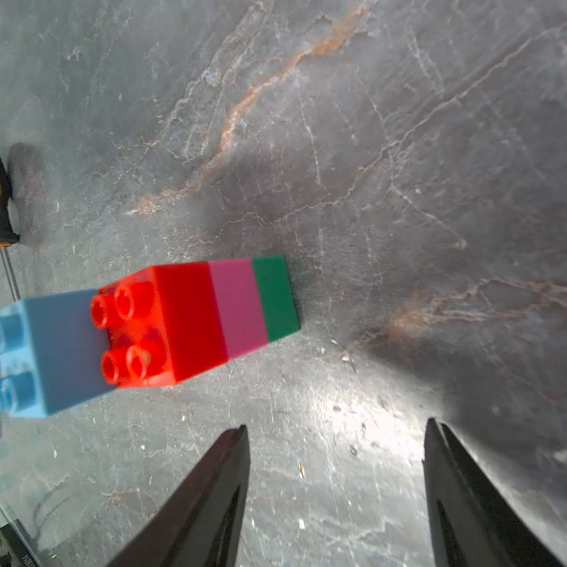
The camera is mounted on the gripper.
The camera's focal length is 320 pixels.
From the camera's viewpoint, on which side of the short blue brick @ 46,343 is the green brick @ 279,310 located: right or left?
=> right
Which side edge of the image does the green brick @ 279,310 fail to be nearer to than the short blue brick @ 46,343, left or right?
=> left
